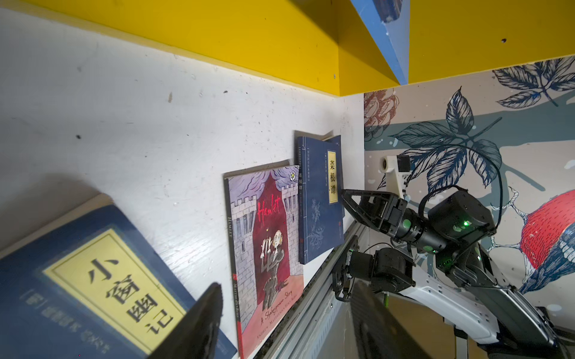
If one person said the whole Hamlet book near (262, 192) is left of the counter navy book near (94, 298) and another said the counter navy book near (94, 298) is left of the whole Hamlet book near (262, 192), which claim would be right, the first claim or the second claim? the second claim
When the counter navy book near (94, 298) is dragged toward the photo's centre, which side of it trails, right or left? left
